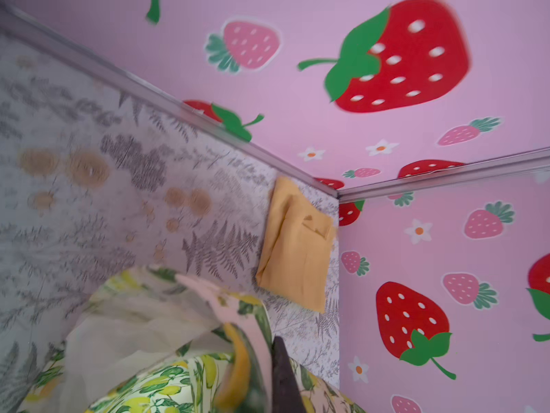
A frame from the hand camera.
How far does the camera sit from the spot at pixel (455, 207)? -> Depth: 21.7 inches.
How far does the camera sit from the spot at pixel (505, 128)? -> Depth: 16.9 inches.
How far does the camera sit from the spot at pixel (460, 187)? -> Depth: 21.8 inches.
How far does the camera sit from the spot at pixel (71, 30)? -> Depth: 10.1 inches.
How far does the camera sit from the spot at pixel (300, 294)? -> Depth: 19.2 inches.
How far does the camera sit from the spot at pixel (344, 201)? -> Depth: 29.1 inches.
